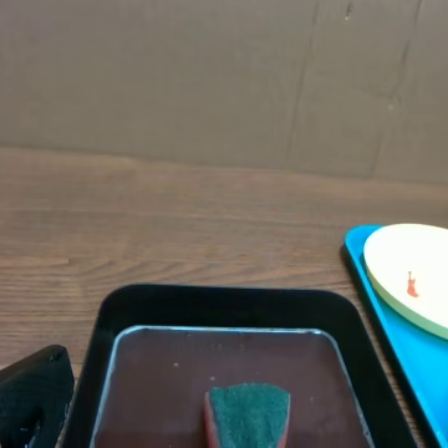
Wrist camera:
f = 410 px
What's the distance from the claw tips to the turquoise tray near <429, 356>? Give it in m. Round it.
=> 0.28
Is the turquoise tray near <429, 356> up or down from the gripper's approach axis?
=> down
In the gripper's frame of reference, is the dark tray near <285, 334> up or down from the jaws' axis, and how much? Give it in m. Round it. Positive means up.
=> -0.15
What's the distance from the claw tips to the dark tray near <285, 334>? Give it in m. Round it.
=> 0.24
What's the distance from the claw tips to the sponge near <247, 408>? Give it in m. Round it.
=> 0.16
